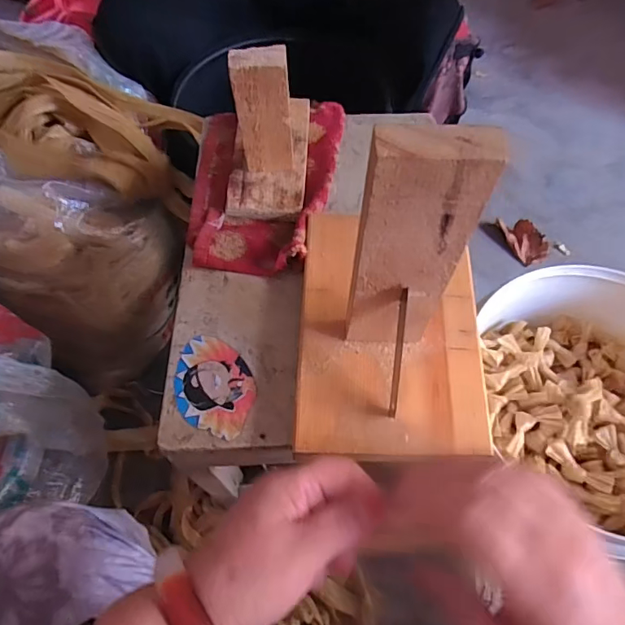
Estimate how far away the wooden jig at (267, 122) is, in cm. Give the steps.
Edge pixels: (269, 46), (266, 220)
Real span ≈ 15.4 cm
Apparent span = √((269 − 266)² + (220 − 46)²) = 174 px
Focal length ≈ 490 px
Depth = focal length × real span ÷ apparent span = 490 × 15.4 ÷ 174 = 43.4 cm
